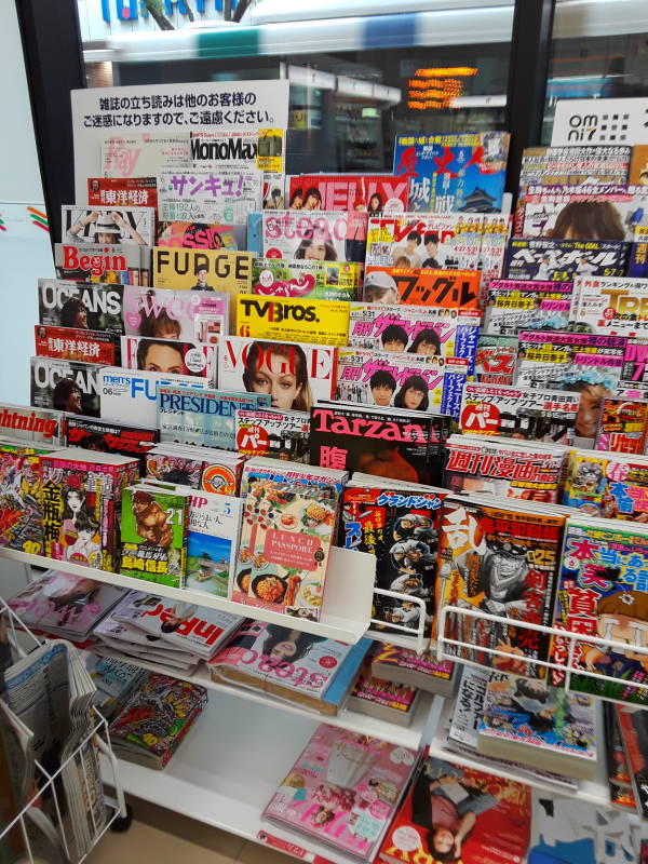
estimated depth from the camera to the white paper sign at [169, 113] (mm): 1677
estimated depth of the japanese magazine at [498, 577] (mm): 1253
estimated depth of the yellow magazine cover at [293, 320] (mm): 1442
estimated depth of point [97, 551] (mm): 1387
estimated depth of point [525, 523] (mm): 1219
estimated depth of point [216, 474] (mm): 1368
